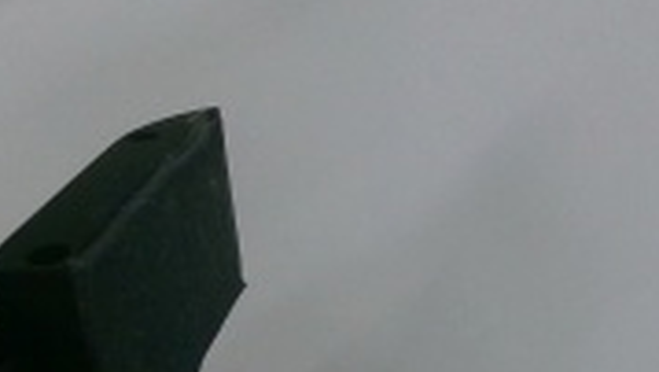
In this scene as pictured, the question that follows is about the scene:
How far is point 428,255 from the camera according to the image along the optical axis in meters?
0.161

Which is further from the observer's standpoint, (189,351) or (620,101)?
(620,101)

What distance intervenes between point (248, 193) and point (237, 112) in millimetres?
20

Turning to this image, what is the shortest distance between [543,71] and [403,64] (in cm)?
3.4

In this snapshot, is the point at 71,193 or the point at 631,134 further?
the point at 631,134

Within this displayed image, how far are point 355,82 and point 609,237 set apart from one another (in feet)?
0.217

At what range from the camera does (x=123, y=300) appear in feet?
0.263

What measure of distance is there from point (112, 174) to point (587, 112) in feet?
0.405

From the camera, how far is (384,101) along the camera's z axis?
179 mm

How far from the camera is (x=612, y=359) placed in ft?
0.496

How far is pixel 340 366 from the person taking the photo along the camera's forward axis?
0.150m

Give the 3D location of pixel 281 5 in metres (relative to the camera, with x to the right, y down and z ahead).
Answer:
(-0.010, -0.042, 0.191)

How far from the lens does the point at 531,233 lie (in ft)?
0.538

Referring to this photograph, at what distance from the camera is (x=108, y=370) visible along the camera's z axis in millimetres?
77

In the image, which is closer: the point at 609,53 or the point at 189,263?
the point at 189,263

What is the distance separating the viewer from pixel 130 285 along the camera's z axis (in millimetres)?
81

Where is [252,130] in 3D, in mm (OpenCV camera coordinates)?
(-16, -12, 174)

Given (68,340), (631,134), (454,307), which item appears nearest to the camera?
(68,340)

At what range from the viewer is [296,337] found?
153 millimetres

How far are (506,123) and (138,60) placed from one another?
8.2cm

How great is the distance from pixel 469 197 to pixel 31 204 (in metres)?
0.087

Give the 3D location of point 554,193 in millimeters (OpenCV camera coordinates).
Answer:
(49, 2, 169)

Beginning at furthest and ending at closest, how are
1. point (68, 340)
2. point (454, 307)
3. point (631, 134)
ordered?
point (631, 134)
point (454, 307)
point (68, 340)
